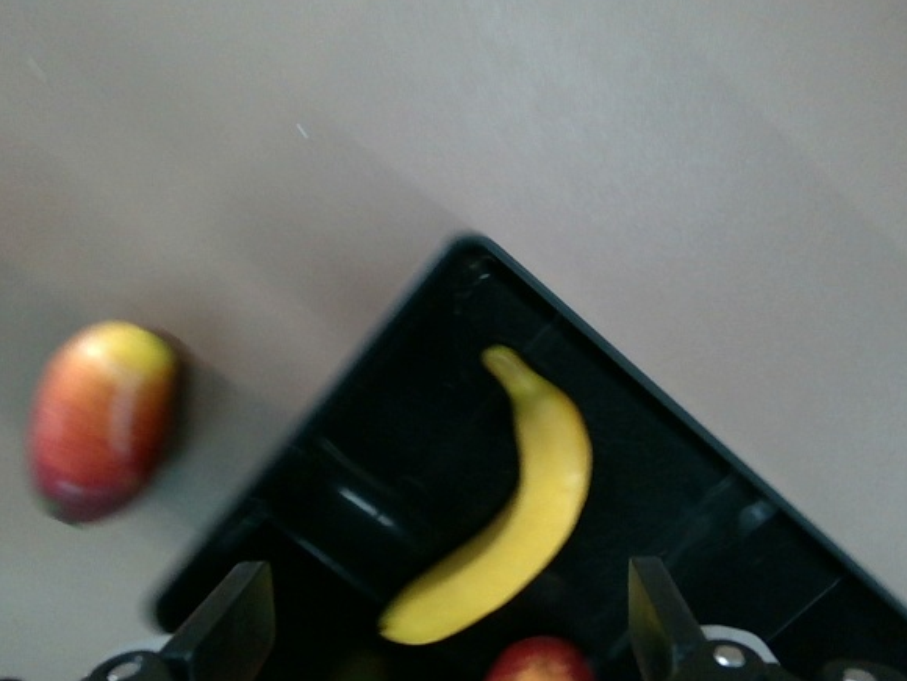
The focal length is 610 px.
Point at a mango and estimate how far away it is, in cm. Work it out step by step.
Position in the image: (100, 417)
Endpoints: (77, 521), (127, 323)
Span in the image = √((127 − 77)² + (521 − 323)²) = 204 px
Real span ≈ 11.3 cm
Distance from the camera = focal length × real span ÷ span in the image = 610 × 11.3 ÷ 204 = 33.8 cm
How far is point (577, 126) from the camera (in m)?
0.321
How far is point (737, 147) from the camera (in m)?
0.319
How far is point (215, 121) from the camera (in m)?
0.329
